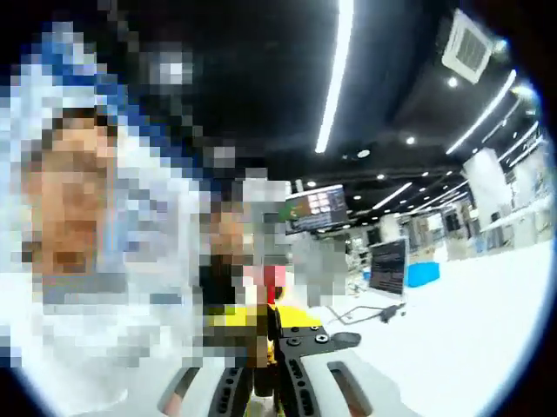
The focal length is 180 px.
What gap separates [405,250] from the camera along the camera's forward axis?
0.604 meters

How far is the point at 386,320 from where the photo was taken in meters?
0.437

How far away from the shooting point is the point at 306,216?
1.698m

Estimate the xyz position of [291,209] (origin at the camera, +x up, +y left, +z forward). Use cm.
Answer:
(7.6, -20.4, 175.5)

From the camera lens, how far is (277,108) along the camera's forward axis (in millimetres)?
2325

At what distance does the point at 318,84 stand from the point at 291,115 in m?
0.682

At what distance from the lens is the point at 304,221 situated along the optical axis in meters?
1.702

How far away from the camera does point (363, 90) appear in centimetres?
200.1

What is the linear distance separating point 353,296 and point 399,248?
1.226 feet

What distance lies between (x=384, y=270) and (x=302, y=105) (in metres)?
2.437

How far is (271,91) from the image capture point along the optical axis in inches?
80.10

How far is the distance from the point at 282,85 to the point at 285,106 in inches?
15.06

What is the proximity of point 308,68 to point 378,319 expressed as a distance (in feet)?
8.217

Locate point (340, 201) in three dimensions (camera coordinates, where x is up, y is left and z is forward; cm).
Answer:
(14.8, -66.1, 162.1)

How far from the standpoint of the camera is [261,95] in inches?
82.72

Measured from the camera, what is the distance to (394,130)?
2761 millimetres

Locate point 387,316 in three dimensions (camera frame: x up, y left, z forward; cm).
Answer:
(-32.3, -38.5, 44.4)
